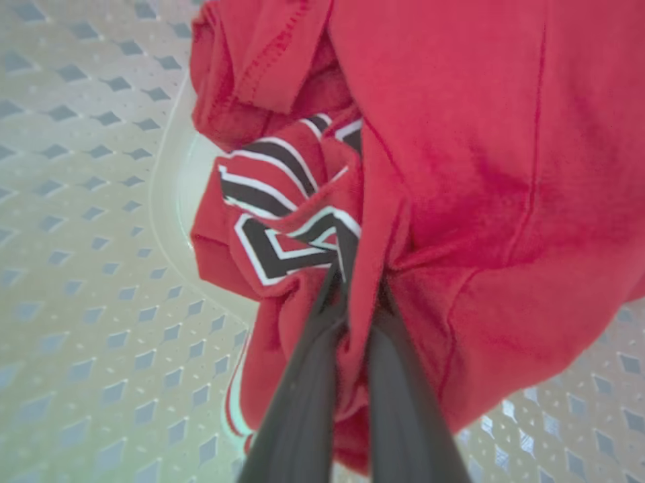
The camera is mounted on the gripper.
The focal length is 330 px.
[request] Estimate the camera's range to the surface at (1, 76). A rough figure will do.
[reply] approx. 9 cm
[request] checking depth order, the surface at (67, 410) or the surface at (156, 310) nearer the camera?
[reply] the surface at (67, 410)
[request] Camera-to-surface at (615, 345) range? A rough figure will do.
[reply] approx. 11 cm
[request] More than 40 cm between the camera and the surface at (137, 357)? Write 1 for yes and 0 for no.
[reply] 0
[request] Distance between the surface at (156, 310) and the surface at (97, 65) please
A rough figure will do.
[reply] approx. 11 cm
[request] What depth does the camera see the surface at (97, 65) at? A rough figure will do.
[reply] approx. 11 cm
[request] So how far away from us is the surface at (214, 384) in this picture? A rough figure will do.
[reply] approx. 18 cm
